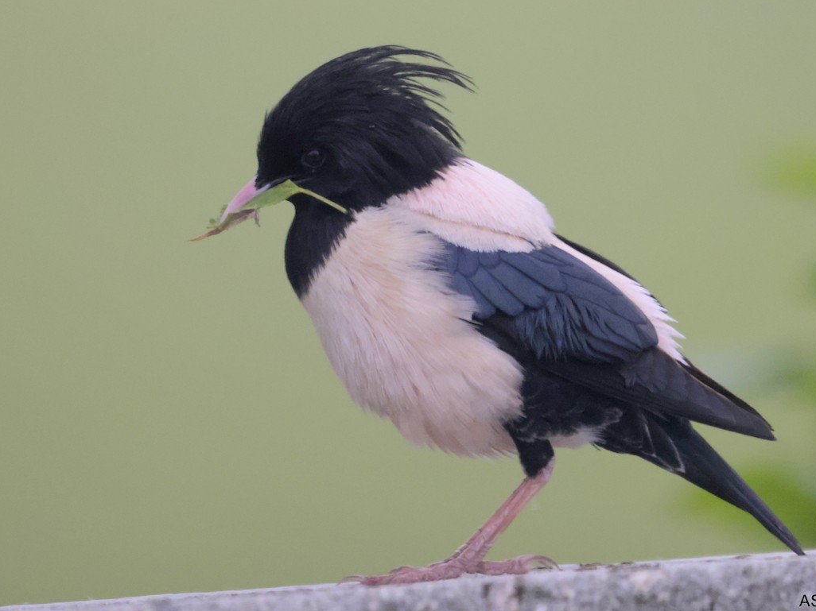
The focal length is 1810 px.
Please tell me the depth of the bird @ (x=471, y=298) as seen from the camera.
18.9 inches.

